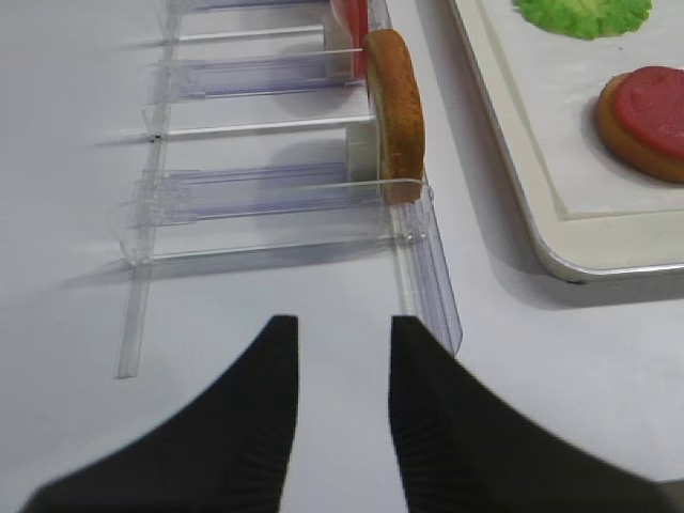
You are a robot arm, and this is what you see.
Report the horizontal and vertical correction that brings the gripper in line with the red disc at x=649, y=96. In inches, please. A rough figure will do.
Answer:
8 to the right / 1 up
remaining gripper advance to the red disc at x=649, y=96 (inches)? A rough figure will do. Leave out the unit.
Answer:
10
